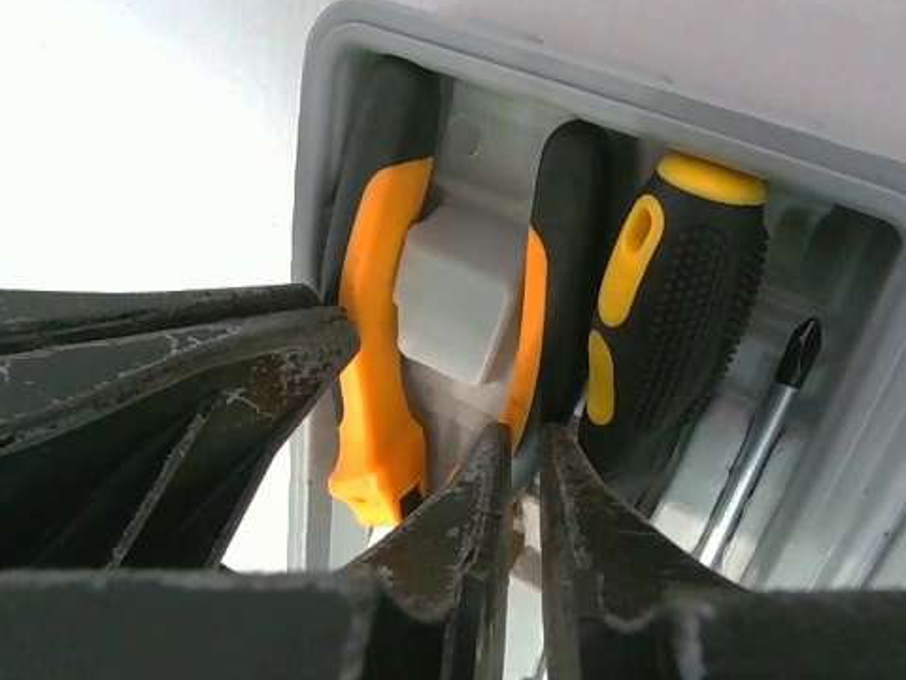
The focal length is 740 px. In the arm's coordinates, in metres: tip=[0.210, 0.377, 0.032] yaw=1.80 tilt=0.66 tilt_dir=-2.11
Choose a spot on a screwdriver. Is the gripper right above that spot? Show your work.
Screwdriver: pixel (686, 265)
Where the gripper would land: (525, 434)
Offset right in the image ≈ 0.031 m
Offset up in the image ≈ 0.043 m
Image right, in the arm's axes = (cos(yaw), sin(yaw)) = (cos(1.80), sin(1.80)) = (-0.227, 0.974)
Image up, in the arm's axes = (-sin(yaw), cos(yaw)) = (-0.974, -0.227)
Move = offset right × image right + offset up × image up = 0.031 × (-0.227, 0.974) + 0.043 × (-0.974, -0.227) = (-0.049, 0.020) m
New position = tip + move = (0.210, 0.377) + (-0.049, 0.020) = (0.161, 0.397) m
Length of the move = √((-0.049)² + 0.020²) = 0.053 m
Lined up (within 0.02 m)? 0.053 ≥ 0.02, so no
